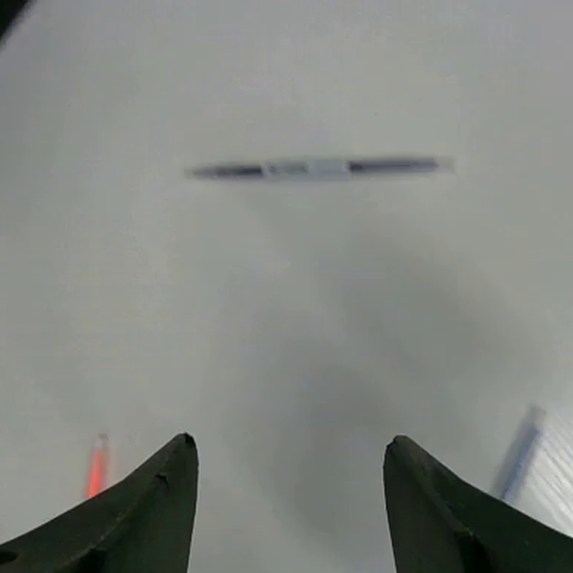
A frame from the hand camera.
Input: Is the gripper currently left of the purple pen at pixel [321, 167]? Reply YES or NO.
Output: YES.
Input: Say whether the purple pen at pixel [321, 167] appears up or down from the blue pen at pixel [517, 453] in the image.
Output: up
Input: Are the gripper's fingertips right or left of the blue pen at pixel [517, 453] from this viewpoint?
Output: left
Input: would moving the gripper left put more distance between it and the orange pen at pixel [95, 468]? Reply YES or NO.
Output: NO.
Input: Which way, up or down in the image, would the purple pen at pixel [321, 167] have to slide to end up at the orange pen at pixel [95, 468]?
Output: down
